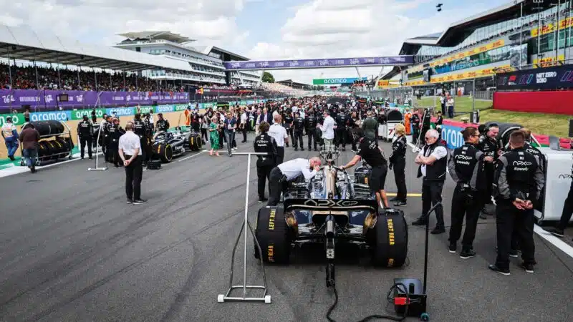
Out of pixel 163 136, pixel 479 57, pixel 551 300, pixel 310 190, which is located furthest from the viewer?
pixel 479 57

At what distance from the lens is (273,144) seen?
405 inches

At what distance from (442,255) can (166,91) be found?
151 feet

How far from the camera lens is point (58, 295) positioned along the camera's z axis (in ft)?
17.2

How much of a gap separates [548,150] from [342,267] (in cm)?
493

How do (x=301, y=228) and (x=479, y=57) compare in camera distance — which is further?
(x=479, y=57)

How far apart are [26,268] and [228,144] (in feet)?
35.9

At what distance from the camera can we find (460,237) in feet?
23.5

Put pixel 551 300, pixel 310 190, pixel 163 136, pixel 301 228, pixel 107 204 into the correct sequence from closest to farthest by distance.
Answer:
pixel 551 300, pixel 301 228, pixel 310 190, pixel 107 204, pixel 163 136

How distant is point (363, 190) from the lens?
26.5 ft

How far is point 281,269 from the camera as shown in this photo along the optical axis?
19.7 ft

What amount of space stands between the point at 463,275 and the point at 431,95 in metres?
40.1

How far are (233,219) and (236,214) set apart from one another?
37cm

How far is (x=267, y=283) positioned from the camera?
555 cm

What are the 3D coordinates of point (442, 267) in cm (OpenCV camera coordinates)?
(212, 144, 602)

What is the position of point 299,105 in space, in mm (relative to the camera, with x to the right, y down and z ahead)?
(1011, -4236, 33812)

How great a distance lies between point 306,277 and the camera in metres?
5.71

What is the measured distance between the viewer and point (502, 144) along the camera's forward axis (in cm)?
995

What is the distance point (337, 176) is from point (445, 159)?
72.5 inches

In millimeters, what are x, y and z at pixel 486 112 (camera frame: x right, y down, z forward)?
(11126, -2687, 24625)

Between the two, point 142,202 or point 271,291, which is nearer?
point 271,291

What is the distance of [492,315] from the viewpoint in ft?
15.1

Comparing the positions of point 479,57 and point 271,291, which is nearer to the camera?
point 271,291
